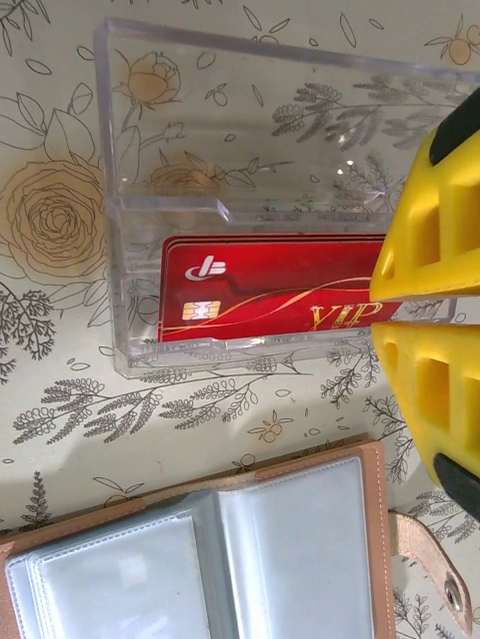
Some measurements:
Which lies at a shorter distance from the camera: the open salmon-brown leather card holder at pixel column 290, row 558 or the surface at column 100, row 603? The surface at column 100, row 603
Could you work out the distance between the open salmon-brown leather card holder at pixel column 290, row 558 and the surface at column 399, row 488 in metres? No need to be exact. 0.06 m
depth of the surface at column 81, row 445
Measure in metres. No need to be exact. 0.14 m
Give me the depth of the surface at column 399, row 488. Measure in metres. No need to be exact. 0.18 m
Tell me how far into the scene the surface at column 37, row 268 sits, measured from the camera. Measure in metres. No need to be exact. 0.13 m
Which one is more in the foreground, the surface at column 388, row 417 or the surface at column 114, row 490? The surface at column 114, row 490
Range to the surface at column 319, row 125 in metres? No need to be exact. 0.15 m
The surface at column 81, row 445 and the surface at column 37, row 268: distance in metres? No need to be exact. 0.06 m
